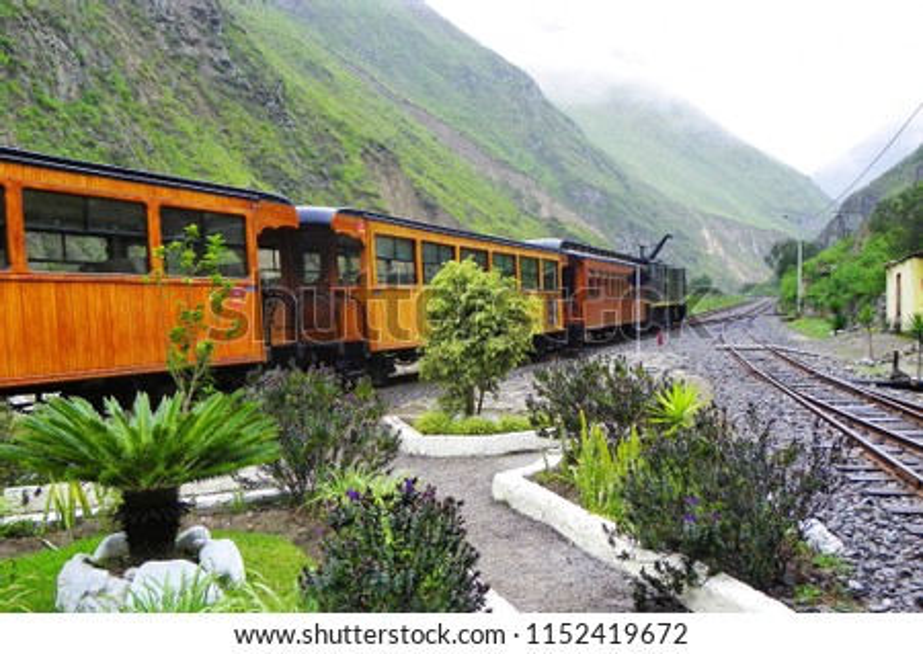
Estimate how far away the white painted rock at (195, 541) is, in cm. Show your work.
Opposite edges: (176, 539), (211, 539)
Physical span ≈ 20.4 cm
Apparent span = 211 - 176 = 35 px
Focal length ≈ 780 px
Distance from the camera = focal length · physical span / apparent span = 780 · 20.4 / 35 = 454.6 cm
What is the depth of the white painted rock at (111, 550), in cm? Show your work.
Opposite edges: (88, 558), (128, 546)
Physical span ≈ 23.3 cm
Apparent span = √((128 - 88)² + (558 - 546)²) = 42 px
Distance from the camera = focal length · physical span / apparent span = 780 · 23.3 / 42 = 432.7 cm
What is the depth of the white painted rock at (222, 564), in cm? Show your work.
Opposite edges: (198, 561), (244, 561)
Physical span ≈ 24.6 cm
Apparent span = 244 - 198 = 46 px
Distance from the camera = focal length · physical span / apparent span = 780 · 24.6 / 46 = 417.1 cm
